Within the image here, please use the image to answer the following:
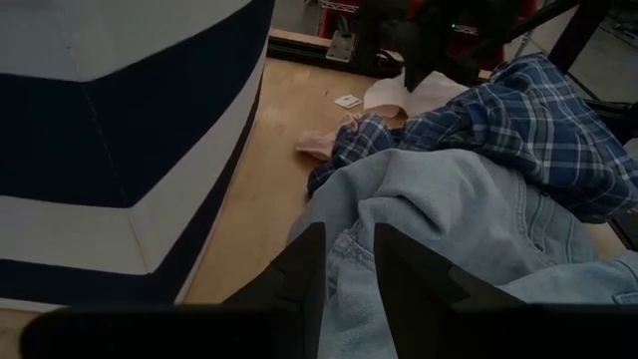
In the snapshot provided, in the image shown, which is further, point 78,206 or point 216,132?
point 216,132

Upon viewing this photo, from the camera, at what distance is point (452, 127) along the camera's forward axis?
0.361 meters

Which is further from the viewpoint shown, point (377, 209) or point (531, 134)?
point (531, 134)

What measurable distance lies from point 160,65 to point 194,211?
12.7 cm

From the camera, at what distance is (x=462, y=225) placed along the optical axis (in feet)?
0.781

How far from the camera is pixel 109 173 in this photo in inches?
5.01

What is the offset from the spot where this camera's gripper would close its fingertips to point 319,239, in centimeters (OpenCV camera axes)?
(-1.1, -0.3, -1.9)

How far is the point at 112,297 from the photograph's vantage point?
8.52 inches

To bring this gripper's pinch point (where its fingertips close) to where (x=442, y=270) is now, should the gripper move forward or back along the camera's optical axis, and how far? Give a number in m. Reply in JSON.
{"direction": "back", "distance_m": 0.038}

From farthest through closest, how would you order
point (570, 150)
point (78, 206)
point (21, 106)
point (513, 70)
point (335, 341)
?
point (513, 70) > point (570, 150) > point (335, 341) > point (78, 206) > point (21, 106)

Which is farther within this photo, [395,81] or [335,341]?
[395,81]

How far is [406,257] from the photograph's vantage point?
0.079m

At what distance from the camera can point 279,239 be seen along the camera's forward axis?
0.336 m

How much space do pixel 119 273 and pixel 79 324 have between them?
0.603 feet

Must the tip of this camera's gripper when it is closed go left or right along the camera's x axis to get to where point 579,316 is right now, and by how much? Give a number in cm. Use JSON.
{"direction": "right", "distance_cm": 1.9}

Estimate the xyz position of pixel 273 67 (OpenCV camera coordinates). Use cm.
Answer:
(-9.5, -23.0, 64.2)

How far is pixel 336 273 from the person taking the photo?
21.8 centimetres

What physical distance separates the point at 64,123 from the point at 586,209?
452 millimetres

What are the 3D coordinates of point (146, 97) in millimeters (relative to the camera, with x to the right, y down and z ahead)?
(-69, -34, 126)

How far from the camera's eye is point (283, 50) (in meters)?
0.679

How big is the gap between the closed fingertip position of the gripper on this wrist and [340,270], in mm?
112

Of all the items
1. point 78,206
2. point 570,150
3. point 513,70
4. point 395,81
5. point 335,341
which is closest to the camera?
point 78,206

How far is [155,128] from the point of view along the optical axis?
0.140 meters

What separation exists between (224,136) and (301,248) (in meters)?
0.184

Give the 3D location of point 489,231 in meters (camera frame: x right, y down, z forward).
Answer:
(0.134, 0.039, 0.254)

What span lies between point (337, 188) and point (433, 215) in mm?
78

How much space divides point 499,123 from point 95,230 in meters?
0.338
